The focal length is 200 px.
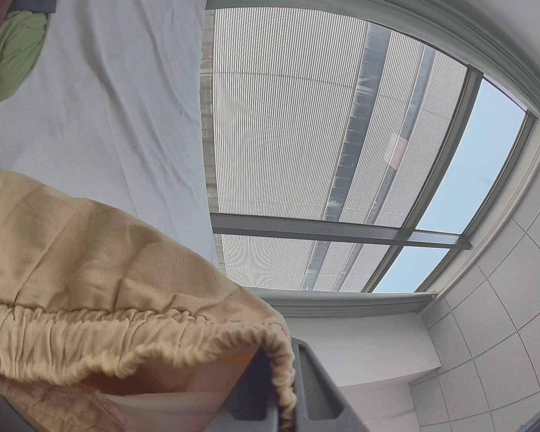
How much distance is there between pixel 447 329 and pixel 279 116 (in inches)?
111.36

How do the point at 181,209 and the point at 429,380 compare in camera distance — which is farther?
the point at 429,380

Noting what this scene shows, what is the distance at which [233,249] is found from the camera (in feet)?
5.365

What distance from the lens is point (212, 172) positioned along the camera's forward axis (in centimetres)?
135.3

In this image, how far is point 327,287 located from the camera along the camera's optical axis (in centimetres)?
197.1

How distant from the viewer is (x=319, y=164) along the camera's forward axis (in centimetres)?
132.2

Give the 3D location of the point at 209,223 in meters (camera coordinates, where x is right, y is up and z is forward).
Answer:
(-0.417, -0.050, 1.377)

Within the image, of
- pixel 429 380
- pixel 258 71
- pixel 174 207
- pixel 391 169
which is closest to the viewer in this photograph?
pixel 174 207

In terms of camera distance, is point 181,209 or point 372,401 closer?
point 181,209

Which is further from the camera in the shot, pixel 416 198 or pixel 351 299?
pixel 351 299

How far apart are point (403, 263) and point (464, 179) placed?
1.018 m

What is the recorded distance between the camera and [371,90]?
101.9cm

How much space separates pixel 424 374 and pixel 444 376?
0.261 meters

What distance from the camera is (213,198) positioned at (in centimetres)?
147.9

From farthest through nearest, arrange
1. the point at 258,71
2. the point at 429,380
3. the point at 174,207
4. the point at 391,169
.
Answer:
1. the point at 429,380
2. the point at 391,169
3. the point at 258,71
4. the point at 174,207

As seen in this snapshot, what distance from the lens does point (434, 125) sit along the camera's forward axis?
43.40 inches

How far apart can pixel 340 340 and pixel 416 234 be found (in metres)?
1.360

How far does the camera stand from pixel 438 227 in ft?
5.396

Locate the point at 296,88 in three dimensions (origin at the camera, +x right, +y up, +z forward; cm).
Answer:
(14.1, 71.3, 103.7)

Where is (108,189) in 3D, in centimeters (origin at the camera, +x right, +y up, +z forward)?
(-37.8, 6.7, 40.7)

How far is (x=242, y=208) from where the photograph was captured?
154.0 centimetres

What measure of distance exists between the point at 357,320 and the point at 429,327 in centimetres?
105.6

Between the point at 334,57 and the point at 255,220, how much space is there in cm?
119.6
